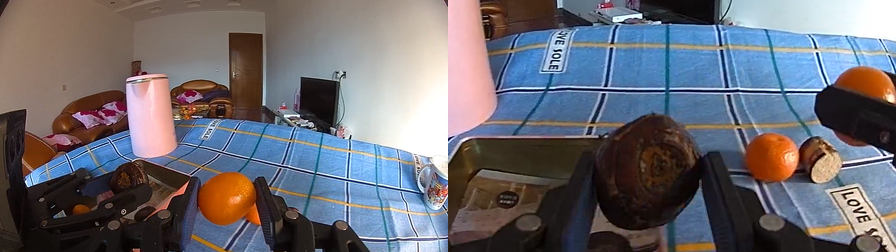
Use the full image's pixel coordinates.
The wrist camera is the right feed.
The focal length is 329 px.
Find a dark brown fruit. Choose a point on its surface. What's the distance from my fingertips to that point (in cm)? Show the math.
Where the fingertips would meet: at (649, 163), depth ~ 13.1 cm
Dark brown fruit: at (645, 172), depth ~ 10.5 cm
Forward = object depth - fingertip depth = 10.5 - 13.1 = -2.6 cm
Right of the fingertips ~ -0.1 cm
Down from the fingertips ~ -0.3 cm
Distance = sqrt(forward**2 + right**2 + down**2) = sqrt((-2.6)**2 + (-0.1)**2 + (-0.3)**2) = 2.6 cm
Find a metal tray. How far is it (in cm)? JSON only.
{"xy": [465, 156], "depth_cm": 23.1}
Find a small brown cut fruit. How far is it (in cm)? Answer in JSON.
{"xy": [821, 167], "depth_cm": 24.8}
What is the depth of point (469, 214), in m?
0.21
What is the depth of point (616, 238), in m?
0.17
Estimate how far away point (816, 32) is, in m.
1.37
